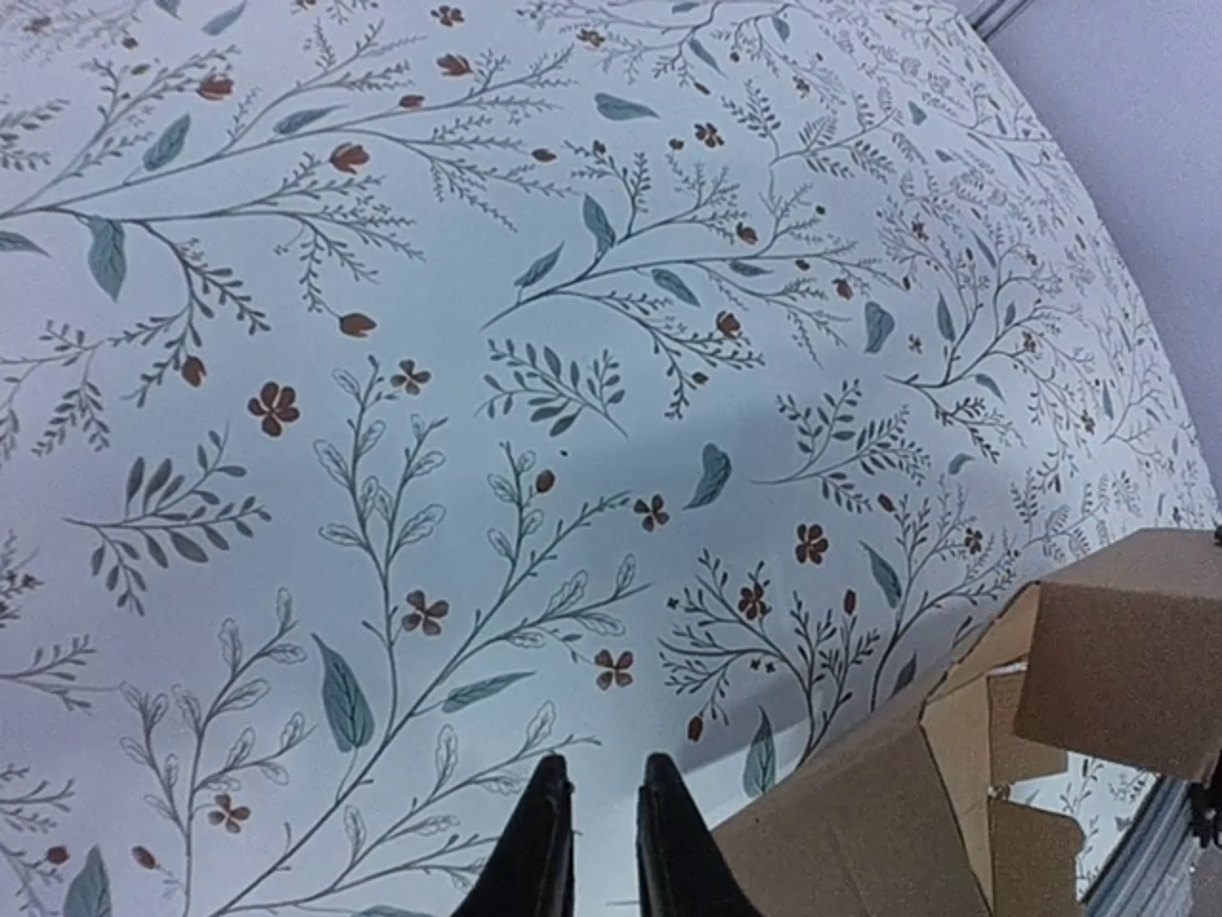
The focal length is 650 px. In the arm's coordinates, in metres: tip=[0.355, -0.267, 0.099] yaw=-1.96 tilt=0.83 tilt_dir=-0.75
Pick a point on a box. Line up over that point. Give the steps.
Box: at (1096, 663)
Spot straight below the gripper: (485, 725)
Gap right in the image: about 0.116 m
Gap up in the image: about 0.011 m
Image right, in the arm's axes = (cos(yaw), sin(yaw)) = (cos(-1.96), sin(-1.96)) = (-0.379, -0.925)
Image up, in the arm's axes = (-sin(yaw), cos(yaw)) = (0.925, -0.379)
Move = gap right * image right + gap up * image up = 0.116 * (-0.379, -0.925) + 0.011 * (0.925, -0.379) = (-0.034, -0.111) m
New position = tip + move = (0.355, -0.267) + (-0.034, -0.111) = (0.321, -0.378) m
Distance to move = sqrt((-0.034)^2 + (-0.111)^2) = 0.116 m
Lined up before the move (within 0.02 m)? 0.116 >= 0.02, so no
